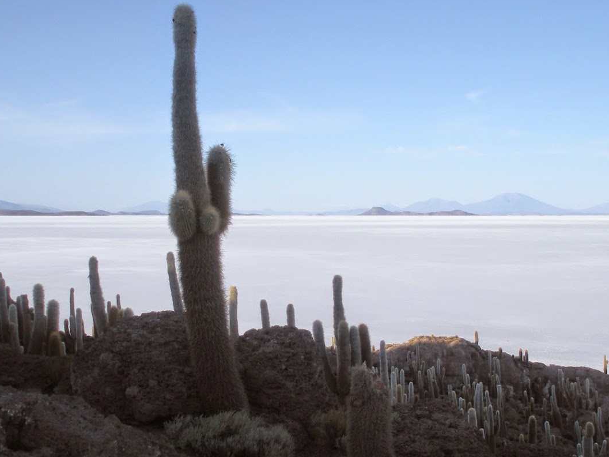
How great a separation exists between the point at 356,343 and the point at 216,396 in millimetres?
2647

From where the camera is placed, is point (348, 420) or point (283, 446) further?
point (283, 446)

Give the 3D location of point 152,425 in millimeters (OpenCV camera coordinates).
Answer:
(-1458, 1901, 6376)

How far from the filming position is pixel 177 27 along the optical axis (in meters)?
6.93

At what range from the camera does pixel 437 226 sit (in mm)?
79048

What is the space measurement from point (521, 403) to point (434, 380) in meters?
1.31

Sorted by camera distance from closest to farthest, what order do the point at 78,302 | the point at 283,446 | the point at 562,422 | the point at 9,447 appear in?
1. the point at 9,447
2. the point at 283,446
3. the point at 562,422
4. the point at 78,302

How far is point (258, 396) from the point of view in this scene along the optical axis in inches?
278

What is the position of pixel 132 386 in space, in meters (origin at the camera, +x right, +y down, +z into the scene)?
(-1.66, 1.54, 6.46)

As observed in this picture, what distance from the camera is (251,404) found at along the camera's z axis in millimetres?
7000

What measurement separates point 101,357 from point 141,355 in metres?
0.38

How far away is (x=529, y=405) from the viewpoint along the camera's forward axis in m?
9.00

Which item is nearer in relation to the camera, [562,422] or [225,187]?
[225,187]

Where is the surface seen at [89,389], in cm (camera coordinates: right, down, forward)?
(-207, 156, 647)

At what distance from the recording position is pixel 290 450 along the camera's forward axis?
5843 millimetres

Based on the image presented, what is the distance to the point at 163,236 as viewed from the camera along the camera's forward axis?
174 feet

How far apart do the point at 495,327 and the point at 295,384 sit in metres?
11.1

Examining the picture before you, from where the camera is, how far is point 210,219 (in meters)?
6.56

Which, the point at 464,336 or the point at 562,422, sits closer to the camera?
the point at 562,422

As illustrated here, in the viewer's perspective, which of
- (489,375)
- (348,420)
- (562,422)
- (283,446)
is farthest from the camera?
(489,375)

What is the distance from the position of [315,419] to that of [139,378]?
6.01 feet

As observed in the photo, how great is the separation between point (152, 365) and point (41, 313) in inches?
106

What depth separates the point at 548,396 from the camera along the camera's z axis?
965 centimetres
